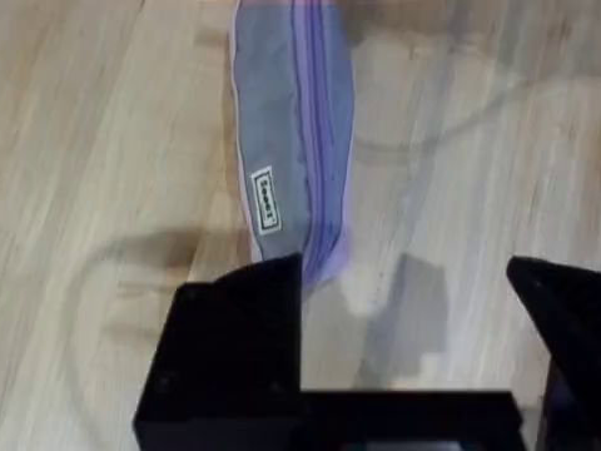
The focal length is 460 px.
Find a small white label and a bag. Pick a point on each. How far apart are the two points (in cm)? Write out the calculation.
Small white label: pixel (269, 221), depth ≈ 28.8 cm
Bag: pixel (291, 57), depth ≈ 26.7 cm
Offset across the image ≈ 9.7 cm
Depth offset = 28.8 - 26.7 = 2.1 cm
Total distance = √(offset across the image² + depth offset²) = √(9.7² + 2.1²) = 9.9 cm
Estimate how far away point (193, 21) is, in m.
0.350
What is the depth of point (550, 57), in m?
0.388
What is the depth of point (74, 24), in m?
0.337
